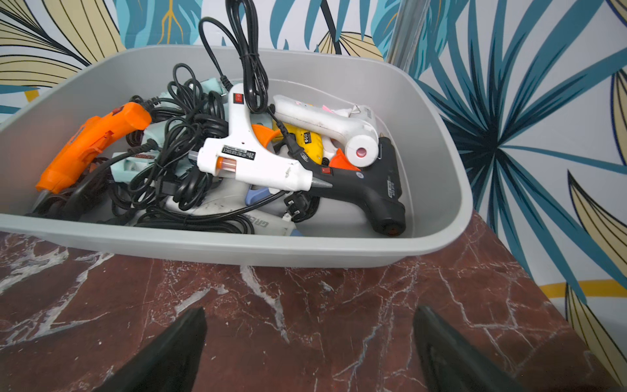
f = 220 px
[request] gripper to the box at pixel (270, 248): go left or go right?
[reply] Left.
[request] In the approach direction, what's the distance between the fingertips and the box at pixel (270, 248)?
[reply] About 60 millimetres.
